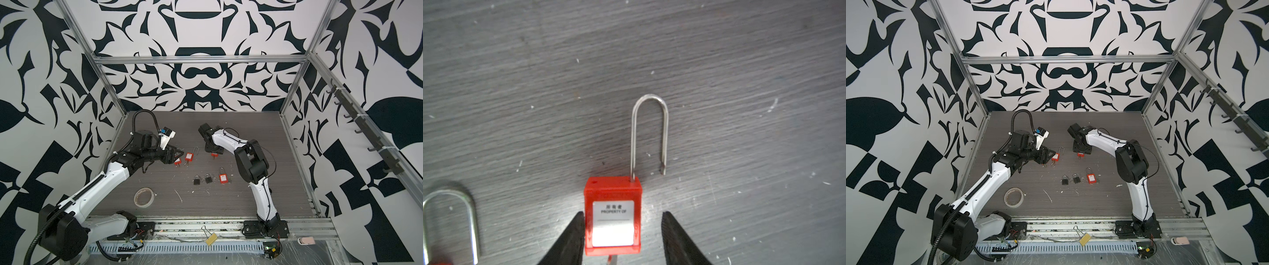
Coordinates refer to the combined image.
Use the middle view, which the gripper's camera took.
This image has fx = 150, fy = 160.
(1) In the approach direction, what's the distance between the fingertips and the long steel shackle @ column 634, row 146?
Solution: 3.8 centimeters.
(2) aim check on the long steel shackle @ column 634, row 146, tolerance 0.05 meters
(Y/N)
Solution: Y.
